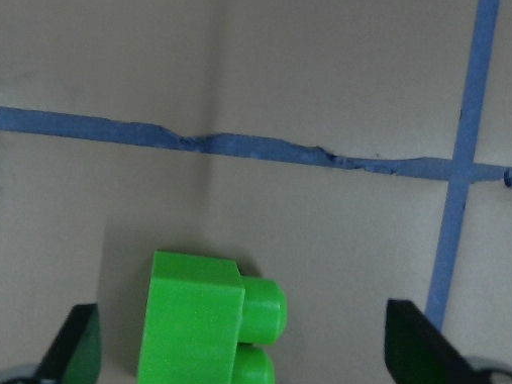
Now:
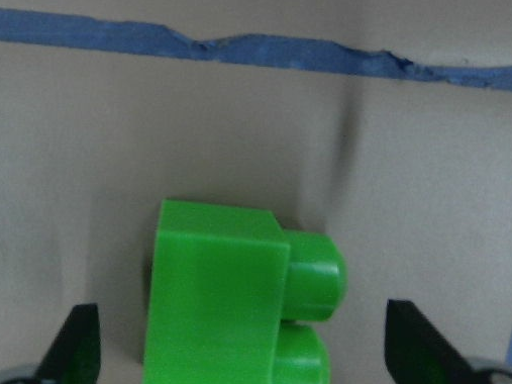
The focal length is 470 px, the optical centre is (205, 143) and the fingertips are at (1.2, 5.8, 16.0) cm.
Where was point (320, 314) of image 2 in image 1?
[267, 339]
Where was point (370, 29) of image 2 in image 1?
[308, 132]
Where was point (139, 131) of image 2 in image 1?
[139, 200]
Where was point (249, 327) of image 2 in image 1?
[214, 347]
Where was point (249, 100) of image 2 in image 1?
[220, 179]
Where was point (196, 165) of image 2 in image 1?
[180, 225]
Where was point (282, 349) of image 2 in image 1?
[239, 364]
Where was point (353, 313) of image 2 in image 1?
[296, 339]
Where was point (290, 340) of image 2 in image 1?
[245, 357]
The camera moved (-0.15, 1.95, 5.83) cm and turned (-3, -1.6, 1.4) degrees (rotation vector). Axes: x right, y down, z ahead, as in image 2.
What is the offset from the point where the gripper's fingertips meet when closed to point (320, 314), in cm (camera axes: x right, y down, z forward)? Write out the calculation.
Match in image 1: (267, 339)
Lens distortion: small
Without the rotation = (267, 339) rotated by (3, 1.6, -1.4) degrees = (283, 310)
Shift in x = 283 − 320 = -37 px
Pixels from centre = 283 − 205 = 78 px
Depth = (focal length × move right − pixels from centre × move ahead) ÷ shift = (470 × (-0.15) − 78 × 5.83) ÷ (-37) = (-70.5 − 454.74) ÷ (-37) = -525.24 ÷ (-37) = 14.2 cm
Right of the camera = (x − centre x) × depth ÷ focal length = (320 − 205) × 14.2 ÷ 470 = 3.5 cm
Down from the camera = (y − centre y) × depth ÷ focal length = (314 − 143) × 14.2 ÷ 470 = 5.2 cm
Offset = (right, down, depth) − fingertips = (3.5, 5.2, 14.2) − (1.2, 5.8, 16.0) = (2.3, -0.6, -1.8) cm
Is that point where the fingertips would close? maybe
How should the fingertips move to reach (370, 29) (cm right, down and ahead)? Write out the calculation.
Match in image 1: (308, 132)
Lens distortion: small
Without the rotation = (308, 132) rotated by (3, 1.6, -1.4) degrees = (322, 104)
Shift in y = 104 − 29 = 75 px
Pixels from centre = 104 − 143 = -39 px
Depth = (focal length × move down − pixels from centre × move ahead) ÷ shift = (470 × 1.95 − (-39) × 5.83) ÷ 75 = (916.5 − (-227.37)) ÷ 75 = 1143.87 ÷ 75 = 15.3 cm
Right of the camera = (x − centre x) × depth ÷ focal length = (370 − 205) × 15.3 ÷ 470 = 5.4 cm
Down from the camera = (y − centre y) × depth ÷ focal length = (29 − 143) × 15.3 ÷ 470 = -3.7 cm
Offset = (right, down, depth) − fingertips = (5.4, -3.7, 15.3) − (1.2, 5.8, 16.0) = (4.2, -9.5, -0.7) cm
Is that point where the fingertips would close? no
